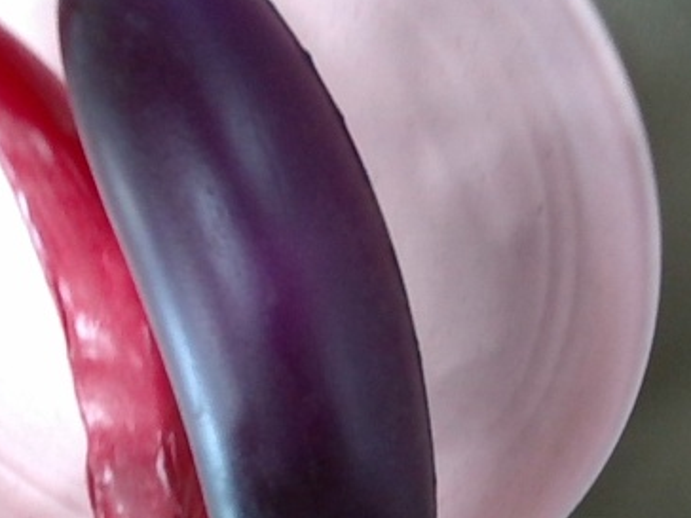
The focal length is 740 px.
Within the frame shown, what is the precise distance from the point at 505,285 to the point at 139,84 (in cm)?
9.5

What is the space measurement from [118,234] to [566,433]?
4.11 inches

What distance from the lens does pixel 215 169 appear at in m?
0.09

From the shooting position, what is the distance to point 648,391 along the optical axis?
16.8 cm

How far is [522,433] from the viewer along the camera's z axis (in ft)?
0.53

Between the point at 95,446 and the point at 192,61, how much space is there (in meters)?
0.10

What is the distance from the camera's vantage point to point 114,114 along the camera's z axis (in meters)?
0.09

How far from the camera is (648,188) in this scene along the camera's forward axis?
0.13 meters

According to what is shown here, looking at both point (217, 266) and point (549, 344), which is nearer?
point (217, 266)

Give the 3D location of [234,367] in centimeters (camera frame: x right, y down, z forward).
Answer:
(-1.4, 1.4, 9.6)

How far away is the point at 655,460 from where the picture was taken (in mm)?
173

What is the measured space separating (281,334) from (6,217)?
0.361ft

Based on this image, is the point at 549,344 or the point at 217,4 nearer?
the point at 217,4

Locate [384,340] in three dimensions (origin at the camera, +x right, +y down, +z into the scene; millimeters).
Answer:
(5, 11, 101)

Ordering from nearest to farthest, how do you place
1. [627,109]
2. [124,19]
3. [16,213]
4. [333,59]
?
[124,19], [627,109], [333,59], [16,213]

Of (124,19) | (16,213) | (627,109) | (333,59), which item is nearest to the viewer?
(124,19)

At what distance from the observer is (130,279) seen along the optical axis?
14.5 cm

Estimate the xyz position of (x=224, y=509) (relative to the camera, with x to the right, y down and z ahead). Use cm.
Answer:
(-1.8, 3.7, 10.7)

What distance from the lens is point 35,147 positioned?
0.14 metres

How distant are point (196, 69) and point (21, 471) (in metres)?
0.15

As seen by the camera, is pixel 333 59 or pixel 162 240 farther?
pixel 333 59

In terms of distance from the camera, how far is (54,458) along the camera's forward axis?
193mm

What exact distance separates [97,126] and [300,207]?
0.03 meters
